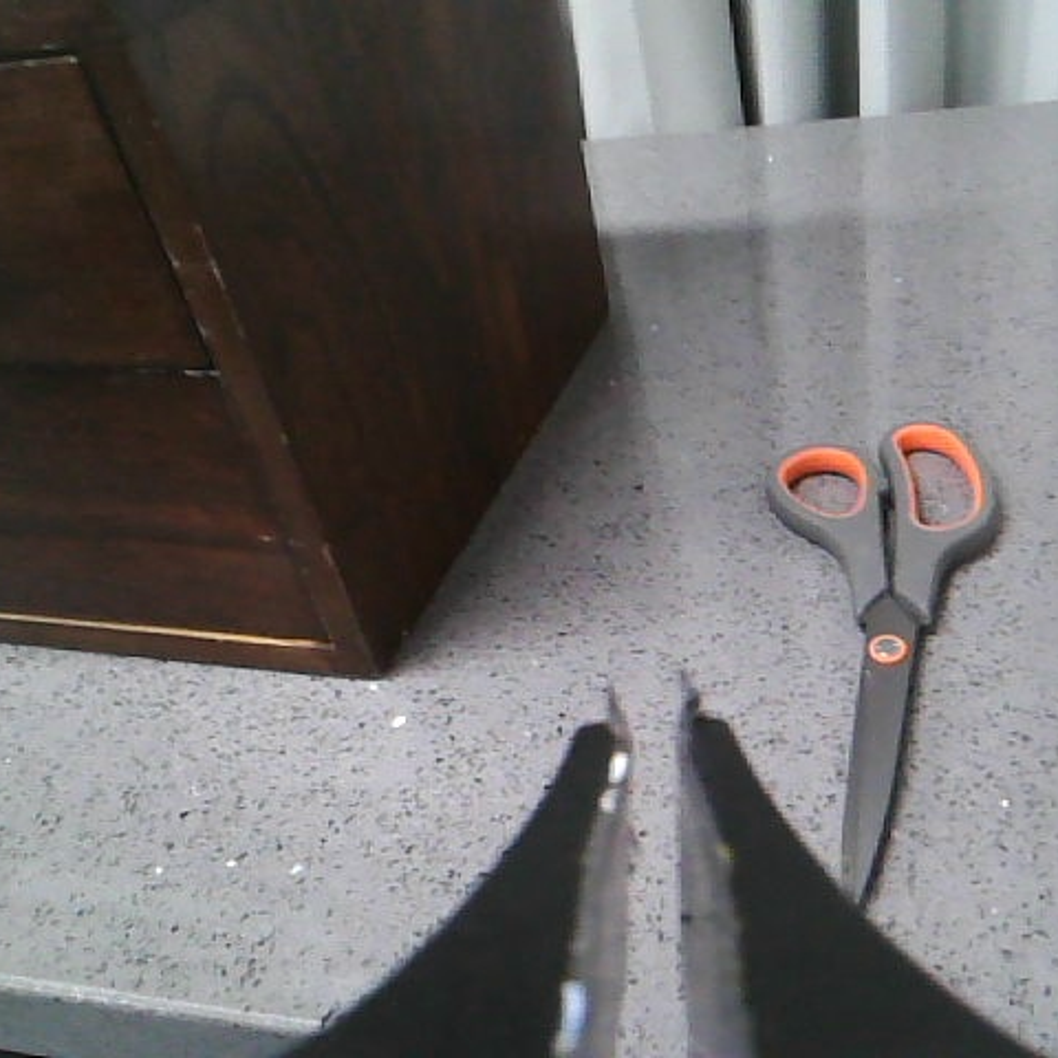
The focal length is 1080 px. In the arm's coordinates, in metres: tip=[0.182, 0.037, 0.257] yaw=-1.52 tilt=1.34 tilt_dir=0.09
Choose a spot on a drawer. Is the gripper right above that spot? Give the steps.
Drawer: pixel (60, 281)
Spot straight below the gripper: below the picture
Gap right in the picture: about -0.148 m
Gap up in the picture: about 0.184 m
Picture right, in the arm's axes = (cos(yaw), sin(yaw)) = (cos(-1.52), sin(-1.52)) = (0.051, -0.999)
Picture up, in the arm's axes = (-sin(yaw), cos(yaw)) = (0.999, 0.051)
Move = gap right * picture right + gap up * picture up = -0.148 * (0.051, -0.999) + 0.184 * (0.999, 0.051) = (0.176, 0.157) m
Goal = tip + move = (0.182, 0.037) + (0.176, 0.157) = (0.358, 0.194) m
Length of the move = sqrt(0.176^2 + 0.157^2) = 0.236 m
Lined up (within 0.02 m)? 0.236 >= 0.02, so no
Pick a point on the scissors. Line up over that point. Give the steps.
Scissors: pixel (898, 556)
Spot straight below the gripper: below the picture
Gap right in the picture: about 0.061 m
Gap up in the picture: about 0.201 m
Picture right, in the arm's axes = (cos(yaw), sin(yaw)) = (cos(-1.52), sin(-1.52)) = (0.051, -0.999)
Picture up, in the arm's axes = (-sin(yaw), cos(yaw)) = (0.999, 0.051)
Move = gap right * picture right + gap up * picture up = 0.061 * (0.051, -0.999) + 0.201 * (0.999, 0.051) = (0.204, -0.051) m
Goal = tip + move = (0.182, 0.037) + (0.204, -0.051) = (0.386, -0.014) m
Length of the move = sqrt(0.204^2 + (-0.051)^2) = 0.210 m
Lined up before the move (within 0.02 m)? 0.210 >= 0.02, so no
